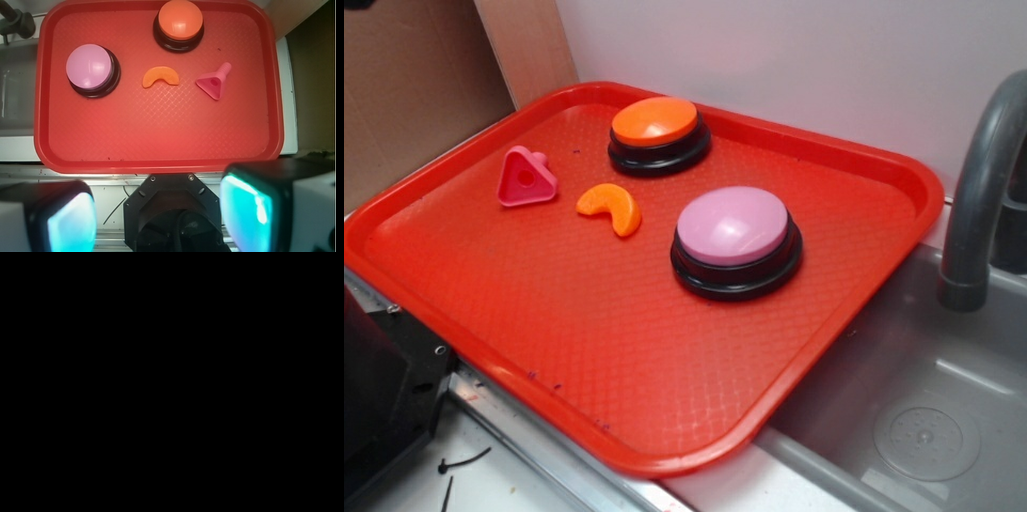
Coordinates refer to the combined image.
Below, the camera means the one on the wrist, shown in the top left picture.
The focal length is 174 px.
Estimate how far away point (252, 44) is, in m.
0.30
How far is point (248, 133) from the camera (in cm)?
29.3
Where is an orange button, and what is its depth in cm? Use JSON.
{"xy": [179, 23], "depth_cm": 26.6}
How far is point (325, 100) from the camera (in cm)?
25.5
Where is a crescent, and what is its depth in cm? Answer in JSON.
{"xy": [160, 76], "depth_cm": 28.2}
